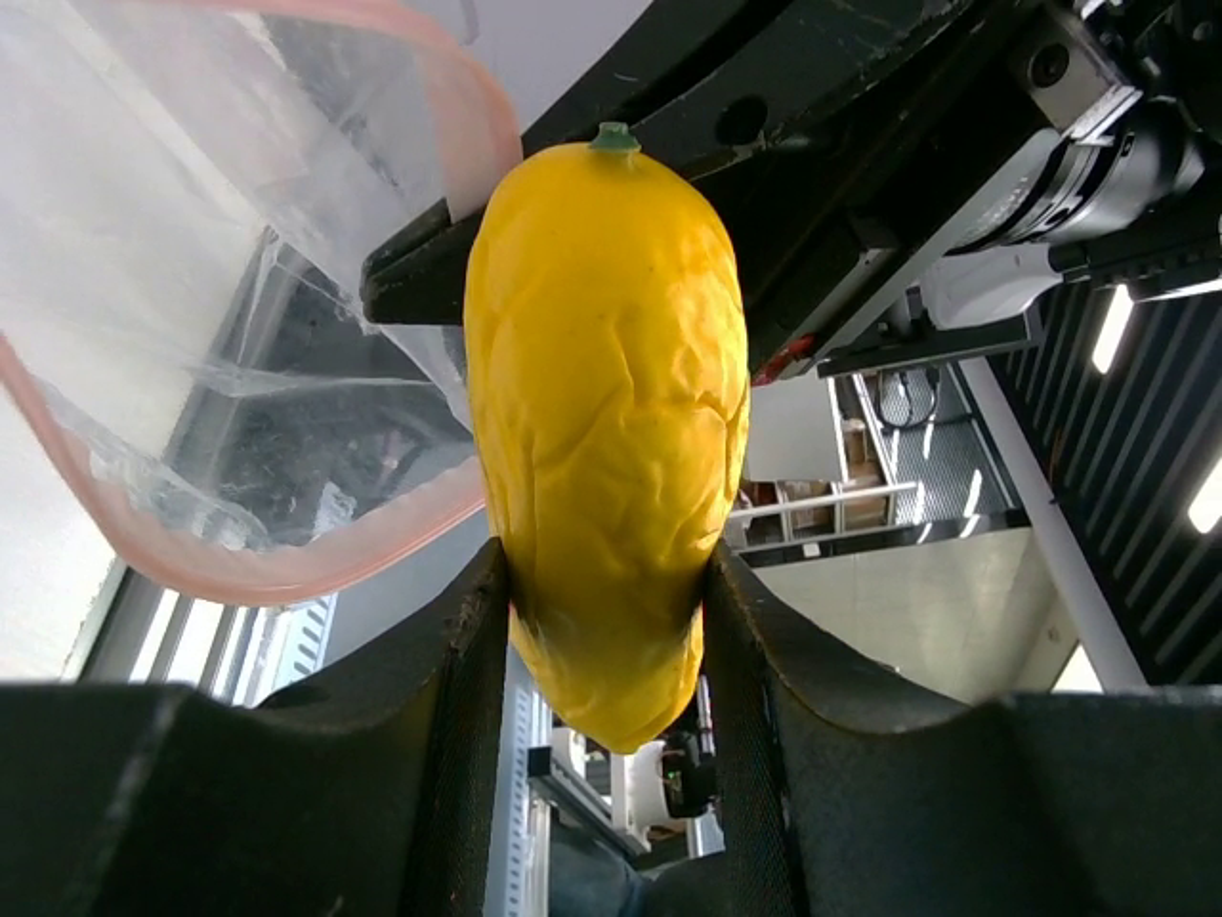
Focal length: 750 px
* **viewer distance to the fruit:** 10.1 centimeters.
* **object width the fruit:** 4.4 centimeters.
